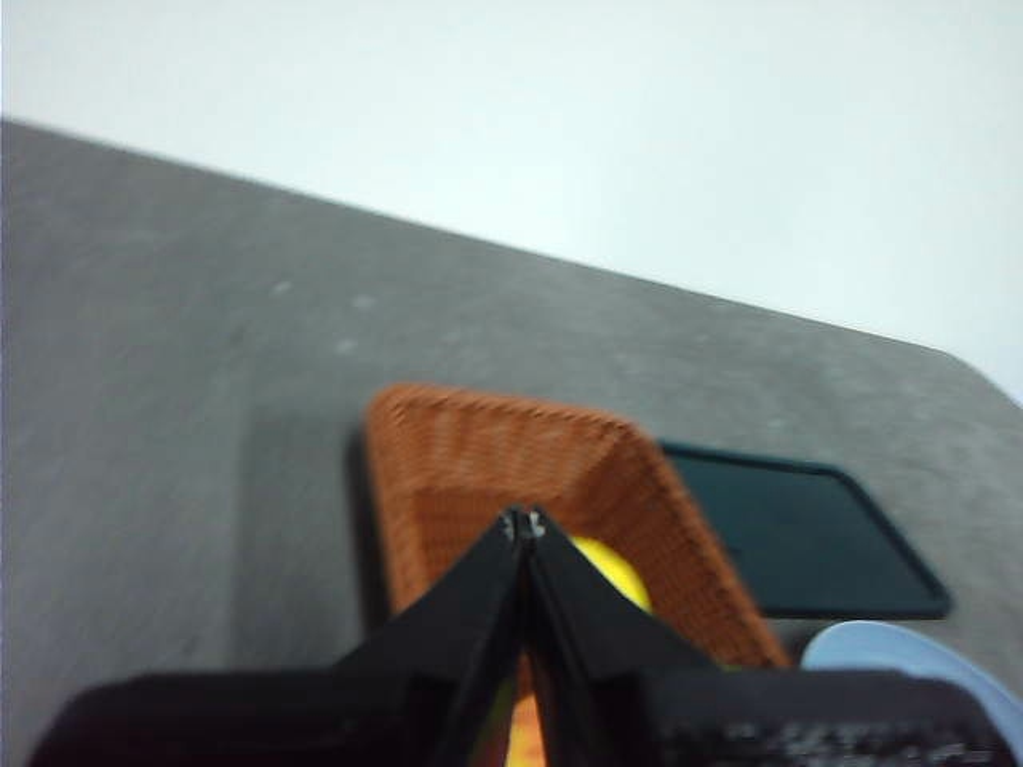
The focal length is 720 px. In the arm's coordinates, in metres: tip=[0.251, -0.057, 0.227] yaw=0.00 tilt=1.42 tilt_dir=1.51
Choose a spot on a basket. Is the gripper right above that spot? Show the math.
Basket: pixel (480, 464)
Going straight down, the gripper lands: below the image
Gap right in the image ≈ 0.037 m
Gap up in the image ≈ 0.272 m
Image right, in the arm's axes = (cos(yaw), sin(yaw)) = (cos(0.00), sin(0.00)) = (1.000, 0.000)
Image up, in the arm's axes = (-sin(yaw), cos(yaw)) = (0.000, 1.000)
Move = gap right * image right + gap up * image up = 0.037 * (1.000, 0.000) + 0.272 * (0.000, 1.000) = (0.037, 0.272) m
Goal = tip + move = (0.251, -0.057) + (0.037, 0.272) = (0.288, 0.215) m
Distance to move = sqrt(0.037^2 + 0.272^2) = 0.275 m
Lined up (within 0.02 m)? 0.275 >= 0.02, so no
